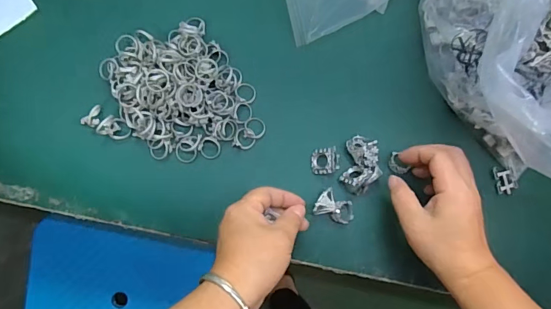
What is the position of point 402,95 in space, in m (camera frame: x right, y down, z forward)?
(0.141, -0.065, 0.466)

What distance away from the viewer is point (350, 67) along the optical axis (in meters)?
0.471

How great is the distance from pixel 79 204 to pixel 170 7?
0.226 metres

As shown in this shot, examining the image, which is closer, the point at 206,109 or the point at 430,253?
the point at 430,253

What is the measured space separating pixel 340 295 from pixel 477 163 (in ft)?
2.652

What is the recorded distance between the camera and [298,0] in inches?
16.20

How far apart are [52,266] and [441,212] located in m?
0.587

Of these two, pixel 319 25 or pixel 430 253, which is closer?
pixel 430 253

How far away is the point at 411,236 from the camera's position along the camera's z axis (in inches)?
14.30

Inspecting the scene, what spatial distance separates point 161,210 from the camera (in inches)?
16.68

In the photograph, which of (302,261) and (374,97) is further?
(374,97)

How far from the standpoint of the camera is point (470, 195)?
1.163ft

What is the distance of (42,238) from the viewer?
648 mm

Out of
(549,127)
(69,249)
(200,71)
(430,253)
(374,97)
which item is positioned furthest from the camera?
(69,249)

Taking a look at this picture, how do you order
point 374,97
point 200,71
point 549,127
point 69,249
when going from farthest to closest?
point 69,249 > point 374,97 > point 200,71 > point 549,127

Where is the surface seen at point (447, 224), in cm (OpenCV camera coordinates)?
(14.3, 5.8, 34.8)

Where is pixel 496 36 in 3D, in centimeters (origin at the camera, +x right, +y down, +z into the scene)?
(17.7, -9.5, 33.6)

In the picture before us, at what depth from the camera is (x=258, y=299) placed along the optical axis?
1.052 feet

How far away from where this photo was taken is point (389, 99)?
47.0 cm

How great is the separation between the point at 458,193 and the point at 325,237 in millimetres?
137

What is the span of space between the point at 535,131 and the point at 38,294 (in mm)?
696

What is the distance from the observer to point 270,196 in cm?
38.0

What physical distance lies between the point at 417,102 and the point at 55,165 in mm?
387
